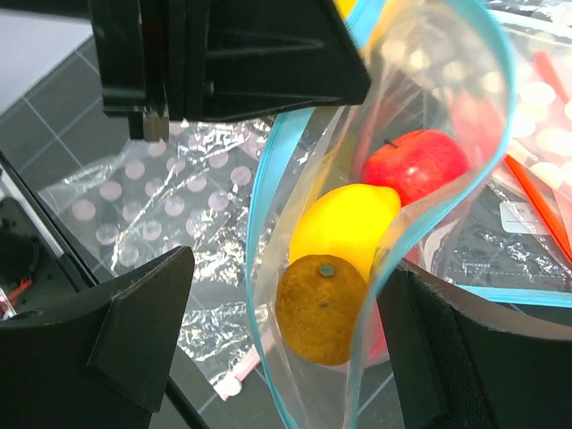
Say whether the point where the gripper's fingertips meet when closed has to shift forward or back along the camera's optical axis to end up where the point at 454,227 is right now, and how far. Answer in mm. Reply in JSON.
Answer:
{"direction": "forward", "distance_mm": 207}

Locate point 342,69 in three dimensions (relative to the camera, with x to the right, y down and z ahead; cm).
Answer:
(2.1, -5.5, 13.3)

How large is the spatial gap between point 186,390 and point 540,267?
1.212 feet

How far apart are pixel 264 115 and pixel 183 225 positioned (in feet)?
1.030

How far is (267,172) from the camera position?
6.13 inches

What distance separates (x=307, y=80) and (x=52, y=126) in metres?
0.517

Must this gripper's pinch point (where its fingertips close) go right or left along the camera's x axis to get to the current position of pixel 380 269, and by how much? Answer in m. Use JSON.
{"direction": "right", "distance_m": 0.038}

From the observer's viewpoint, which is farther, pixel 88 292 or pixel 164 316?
pixel 164 316

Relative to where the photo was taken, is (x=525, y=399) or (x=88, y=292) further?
(x=88, y=292)

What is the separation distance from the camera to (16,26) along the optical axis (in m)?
0.508

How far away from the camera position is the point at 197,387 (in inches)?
14.00

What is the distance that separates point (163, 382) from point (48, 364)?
0.215 feet

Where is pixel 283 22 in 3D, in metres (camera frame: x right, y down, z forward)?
(-0.001, -0.062, 0.112)

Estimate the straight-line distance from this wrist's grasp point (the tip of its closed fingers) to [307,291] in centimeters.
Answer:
2.0

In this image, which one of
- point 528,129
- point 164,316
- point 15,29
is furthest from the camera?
point 15,29

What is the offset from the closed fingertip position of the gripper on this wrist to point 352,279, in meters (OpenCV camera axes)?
(0.032, 0.011, 0.006)

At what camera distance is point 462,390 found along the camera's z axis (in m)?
0.073

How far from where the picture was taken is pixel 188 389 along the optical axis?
0.357 meters

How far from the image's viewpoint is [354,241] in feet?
0.547

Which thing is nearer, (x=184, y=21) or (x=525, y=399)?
(x=525, y=399)

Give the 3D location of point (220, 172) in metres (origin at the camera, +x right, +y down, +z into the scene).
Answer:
(-0.082, -0.052, 0.429)

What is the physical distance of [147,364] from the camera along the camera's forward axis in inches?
4.04

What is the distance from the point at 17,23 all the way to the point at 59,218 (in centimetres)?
30.6

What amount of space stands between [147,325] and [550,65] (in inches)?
18.03

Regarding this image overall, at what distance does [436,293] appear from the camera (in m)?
0.096

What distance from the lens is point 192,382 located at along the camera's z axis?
358mm

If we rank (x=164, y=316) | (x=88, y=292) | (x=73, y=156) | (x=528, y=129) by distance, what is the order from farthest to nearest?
(x=73, y=156) > (x=528, y=129) > (x=164, y=316) > (x=88, y=292)
